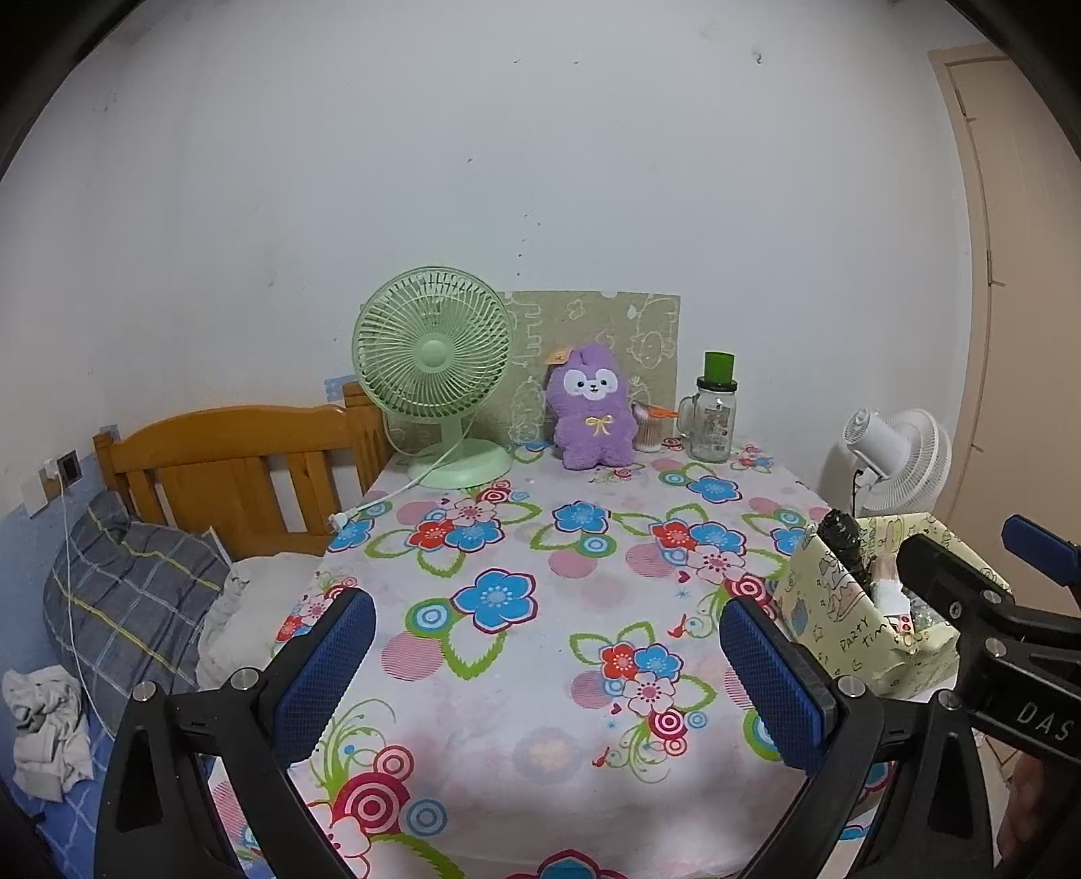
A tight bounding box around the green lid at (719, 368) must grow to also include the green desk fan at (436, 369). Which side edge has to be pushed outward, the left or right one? Left
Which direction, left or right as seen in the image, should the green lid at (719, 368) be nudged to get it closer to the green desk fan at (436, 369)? Left
